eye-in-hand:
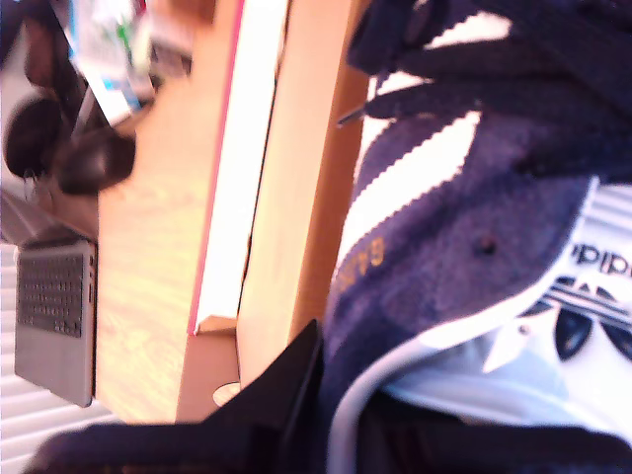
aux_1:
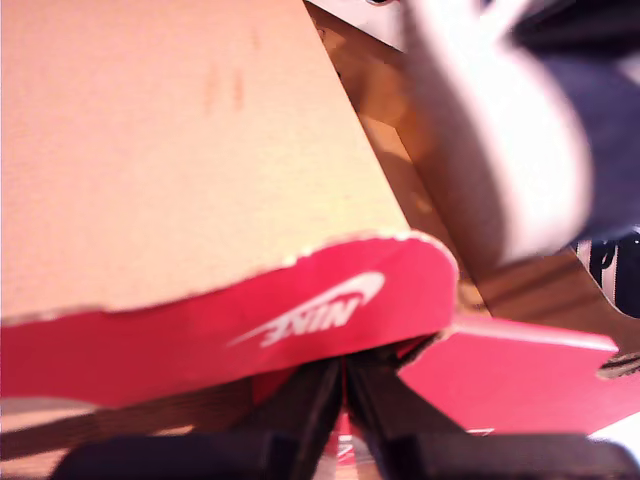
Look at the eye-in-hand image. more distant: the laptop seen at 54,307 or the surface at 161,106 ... The laptop seen at 54,307.
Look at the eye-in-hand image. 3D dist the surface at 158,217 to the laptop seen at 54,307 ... 0.307 metres.
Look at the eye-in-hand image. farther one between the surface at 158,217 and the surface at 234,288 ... The surface at 158,217.
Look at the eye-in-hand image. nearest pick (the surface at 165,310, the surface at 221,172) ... The surface at 221,172.
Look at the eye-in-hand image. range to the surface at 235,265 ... 0.401 metres.
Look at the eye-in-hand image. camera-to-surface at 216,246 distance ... 0.397 metres.
